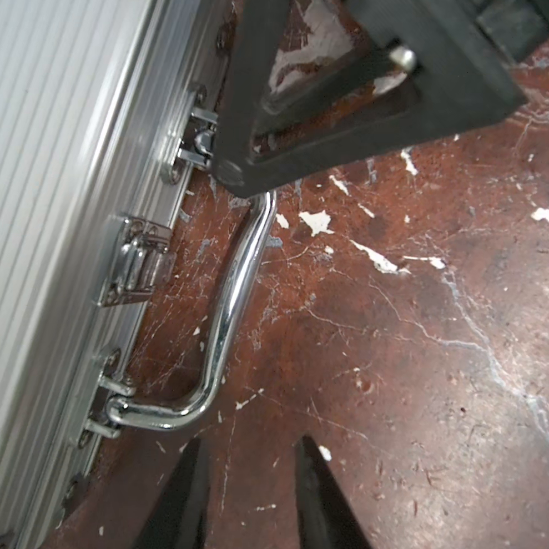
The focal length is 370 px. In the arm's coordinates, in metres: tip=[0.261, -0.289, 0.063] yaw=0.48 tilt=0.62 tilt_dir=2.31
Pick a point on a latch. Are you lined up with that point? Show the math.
Latch: pixel (142, 261)
Spot straight below the gripper: (275, 400)
Gap right in the image ~ -0.042 m
Gap up in the image ~ 0.050 m
Image right, in the arm's axes = (cos(yaw), sin(yaw)) = (cos(0.48), sin(0.48)) = (0.887, 0.462)
Image up, in the arm's axes = (-sin(yaw), cos(yaw)) = (-0.462, 0.887)
Move = gap right * image right + gap up * image up = -0.042 * (0.887, 0.462) + 0.050 * (-0.462, 0.887) = (-0.060, 0.025) m
Goal = tip + move = (0.261, -0.289) + (-0.060, 0.025) = (0.201, -0.264) m
Distance to move = sqrt((-0.060)**2 + 0.025**2) = 0.065 m
Lined up (within 0.02 m)? 0.065 >= 0.02, so no
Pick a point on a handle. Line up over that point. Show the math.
Handle: pixel (233, 307)
Spot straight below the gripper: (275, 400)
Gap right in the image ~ -0.015 m
Gap up in the image ~ 0.035 m
Image right, in the arm's axes = (cos(yaw), sin(yaw)) = (cos(0.48), sin(0.48)) = (0.887, 0.462)
Image up, in the arm's axes = (-sin(yaw), cos(yaw)) = (-0.462, 0.887)
Move = gap right * image right + gap up * image up = -0.015 * (0.887, 0.462) + 0.035 * (-0.462, 0.887) = (-0.029, 0.024) m
Goal = tip + move = (0.261, -0.289) + (-0.029, 0.024) = (0.232, -0.265) m
Distance to move = sqrt((-0.029)**2 + 0.024**2) = 0.038 m
Lined up before moving (within 0.02 m)? 0.038 >= 0.02, so no
